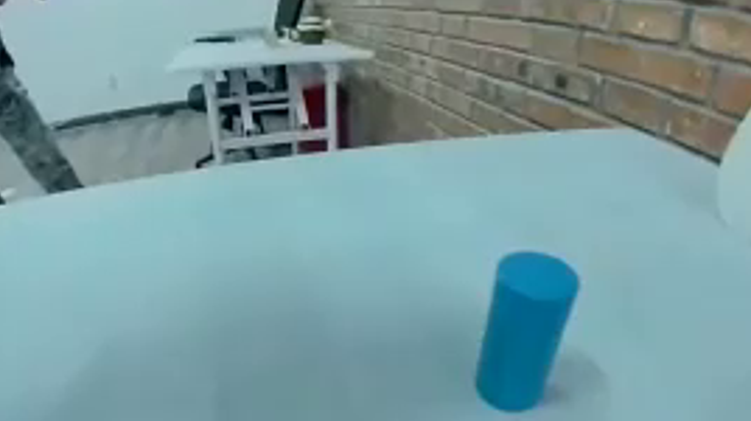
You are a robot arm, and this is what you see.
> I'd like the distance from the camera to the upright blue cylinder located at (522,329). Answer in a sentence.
The upright blue cylinder located at (522,329) is at a depth of 0.147 m.
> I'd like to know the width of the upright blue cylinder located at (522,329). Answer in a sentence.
The breadth of the upright blue cylinder located at (522,329) is about 0.029 m.
